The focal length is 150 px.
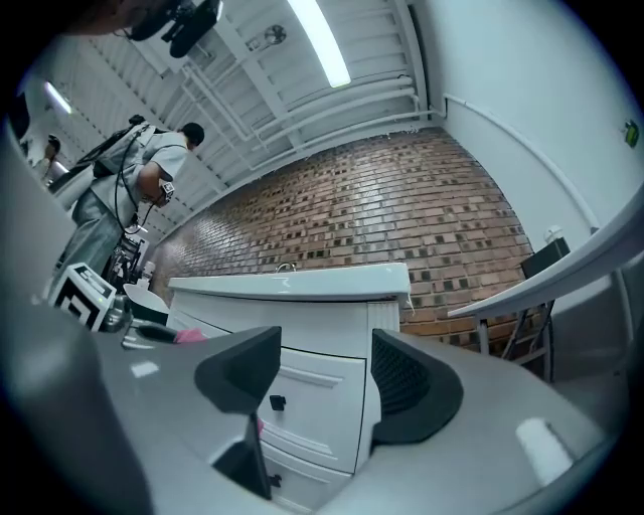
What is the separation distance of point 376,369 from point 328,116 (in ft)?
6.92

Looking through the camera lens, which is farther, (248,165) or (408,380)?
(248,165)

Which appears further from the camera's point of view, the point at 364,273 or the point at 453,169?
the point at 453,169

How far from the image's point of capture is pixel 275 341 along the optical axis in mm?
83

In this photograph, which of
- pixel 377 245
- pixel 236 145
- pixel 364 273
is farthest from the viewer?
pixel 236 145

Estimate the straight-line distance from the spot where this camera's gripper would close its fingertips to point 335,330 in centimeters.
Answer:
15.8

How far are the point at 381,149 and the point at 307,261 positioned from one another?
3.848 feet

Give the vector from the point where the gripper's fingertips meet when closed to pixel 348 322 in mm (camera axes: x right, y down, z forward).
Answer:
(48, 57, 135)

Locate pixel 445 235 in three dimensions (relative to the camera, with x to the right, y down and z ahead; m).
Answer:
(0.618, -0.107, 0.655)

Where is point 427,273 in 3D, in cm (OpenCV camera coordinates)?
(47.7, 7.6, 62.7)

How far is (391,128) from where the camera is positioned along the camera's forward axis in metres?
1.23

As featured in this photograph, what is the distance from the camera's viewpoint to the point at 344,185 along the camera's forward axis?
1092 millimetres

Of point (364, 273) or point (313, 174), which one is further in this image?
point (313, 174)

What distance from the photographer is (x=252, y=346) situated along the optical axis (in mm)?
62

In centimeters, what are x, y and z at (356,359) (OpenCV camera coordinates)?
(5.1, 16.2, 21.0)

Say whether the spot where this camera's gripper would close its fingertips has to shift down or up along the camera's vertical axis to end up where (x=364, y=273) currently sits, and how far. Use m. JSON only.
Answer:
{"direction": "up", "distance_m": 0.027}

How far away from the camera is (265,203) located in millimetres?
1441

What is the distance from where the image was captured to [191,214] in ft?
9.17

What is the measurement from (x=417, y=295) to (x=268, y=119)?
233.1 cm

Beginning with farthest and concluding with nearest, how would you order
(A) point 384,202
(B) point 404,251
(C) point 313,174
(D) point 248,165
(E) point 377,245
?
(D) point 248,165
(C) point 313,174
(A) point 384,202
(E) point 377,245
(B) point 404,251

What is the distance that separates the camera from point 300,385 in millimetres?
225

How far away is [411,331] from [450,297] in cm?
23.1

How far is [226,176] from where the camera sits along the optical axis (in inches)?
87.73

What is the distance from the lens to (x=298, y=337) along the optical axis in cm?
26.5

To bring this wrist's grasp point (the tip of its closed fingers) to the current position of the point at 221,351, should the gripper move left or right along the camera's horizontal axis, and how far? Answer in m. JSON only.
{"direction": "left", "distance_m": 0.034}

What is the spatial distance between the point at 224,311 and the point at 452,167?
58.04 inches

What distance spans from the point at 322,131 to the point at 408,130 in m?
0.97
